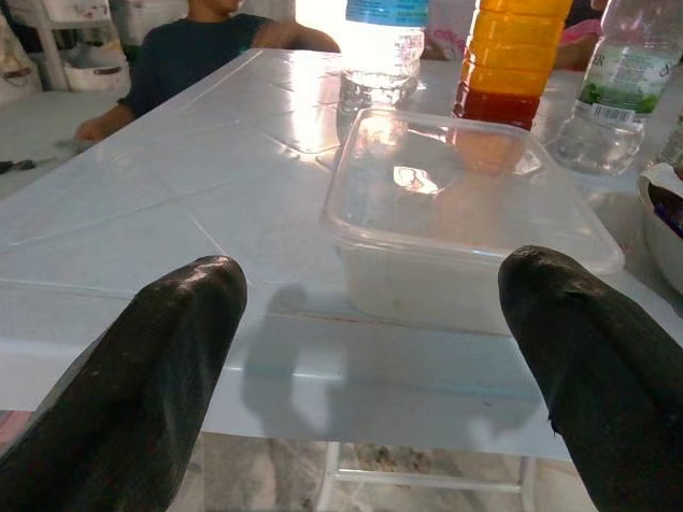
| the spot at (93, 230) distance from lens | 23.2cm |
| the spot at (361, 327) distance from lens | 18.5cm |
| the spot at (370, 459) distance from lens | 90.4cm |
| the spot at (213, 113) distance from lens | 43.2cm |
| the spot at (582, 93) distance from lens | 35.7cm |
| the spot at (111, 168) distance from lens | 30.1cm |
